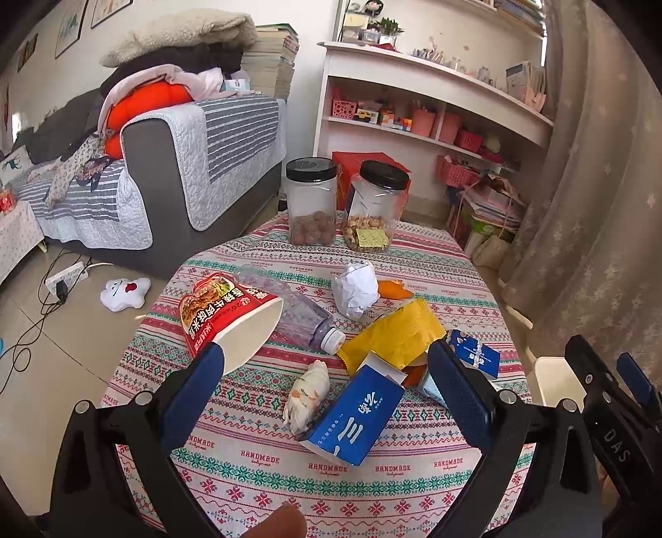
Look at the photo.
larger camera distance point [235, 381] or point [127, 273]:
Point [127, 273].
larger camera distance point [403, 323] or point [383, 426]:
Point [403, 323].
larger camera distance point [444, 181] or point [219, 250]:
Point [444, 181].
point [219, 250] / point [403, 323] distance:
15 in.
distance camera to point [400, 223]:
24 in.
